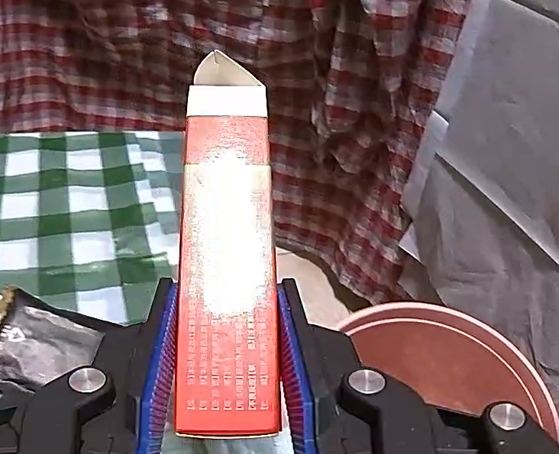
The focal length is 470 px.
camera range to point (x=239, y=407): 10.3 cm
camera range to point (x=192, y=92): 14.2 cm
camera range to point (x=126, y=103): 74.3 cm
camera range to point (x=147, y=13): 60.6 cm
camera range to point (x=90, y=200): 37.9 cm
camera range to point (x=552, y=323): 38.7 cm
